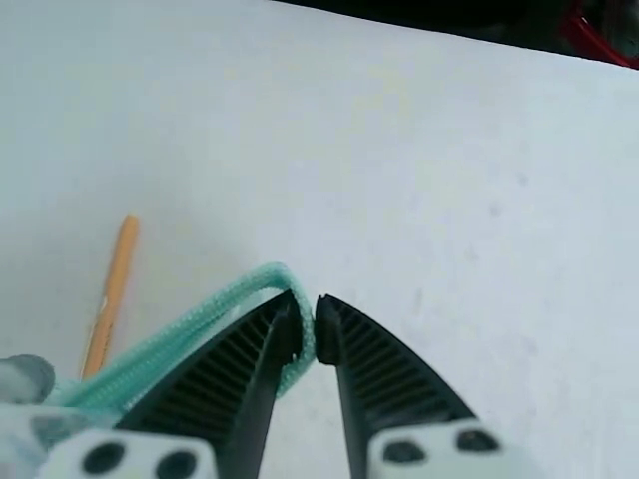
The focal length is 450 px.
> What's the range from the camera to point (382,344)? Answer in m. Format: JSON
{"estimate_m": 0.108}
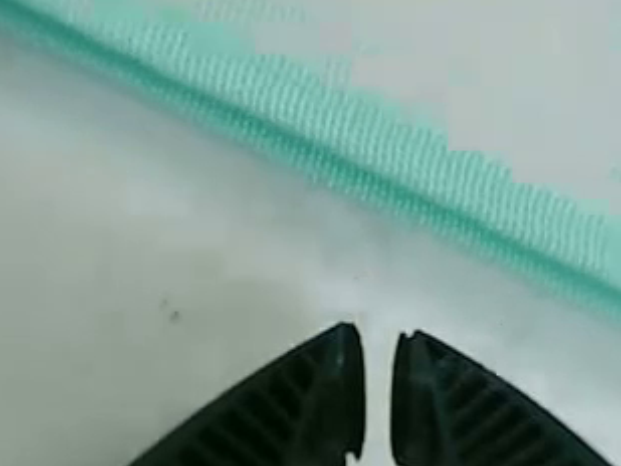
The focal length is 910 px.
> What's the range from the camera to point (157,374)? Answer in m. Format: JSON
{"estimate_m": 0.169}
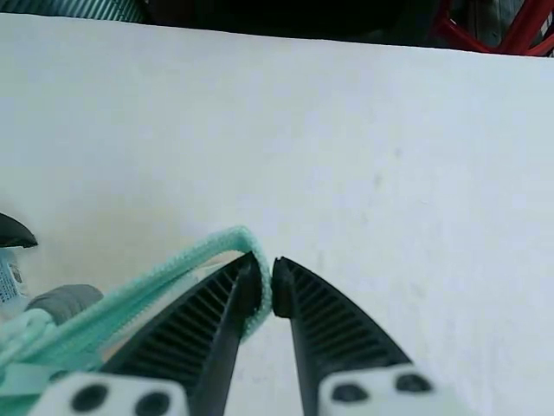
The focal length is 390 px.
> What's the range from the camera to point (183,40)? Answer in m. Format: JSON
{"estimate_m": 0.373}
